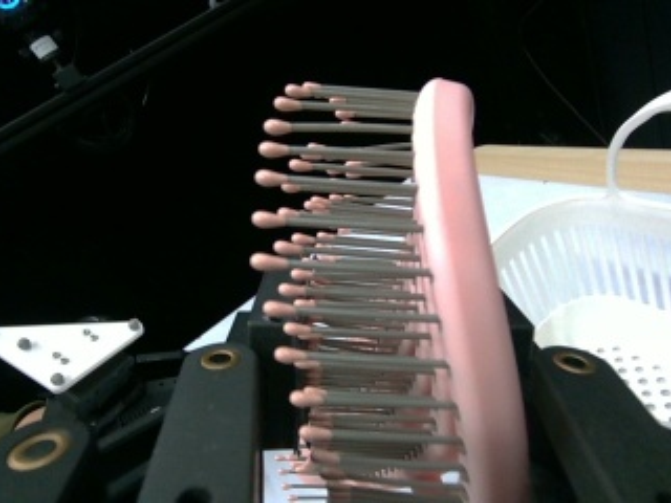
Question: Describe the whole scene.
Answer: A bristled grooming tool stands upright between the dark jaws of a gripper, with its pins pointing left. To the right, a white basket with slots and holes sits on a pale surface with a wooden edge. The background is mostly black, with a small blue light in the top left corner.

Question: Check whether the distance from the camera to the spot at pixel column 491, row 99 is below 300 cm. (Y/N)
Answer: Y

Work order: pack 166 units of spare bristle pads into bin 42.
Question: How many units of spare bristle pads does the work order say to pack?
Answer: The work order says to pack 166 units.

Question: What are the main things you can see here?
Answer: A hairbrush, a white plastic basket, black gripper parts and a white plate with screws.

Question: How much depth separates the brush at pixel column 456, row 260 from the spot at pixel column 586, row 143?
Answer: 125.3 cm

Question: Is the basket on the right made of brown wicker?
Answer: No, it is white plastic.

